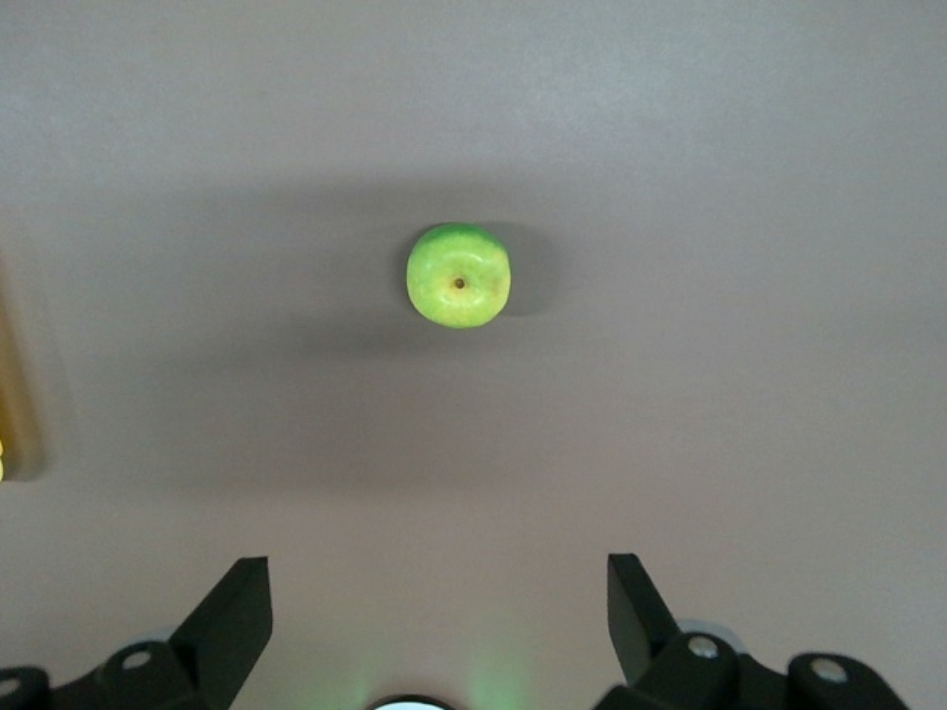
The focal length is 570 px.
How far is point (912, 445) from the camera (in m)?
0.518
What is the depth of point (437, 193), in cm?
45.8
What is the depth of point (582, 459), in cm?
54.0
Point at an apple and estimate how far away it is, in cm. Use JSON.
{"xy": [459, 265], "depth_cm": 41.5}
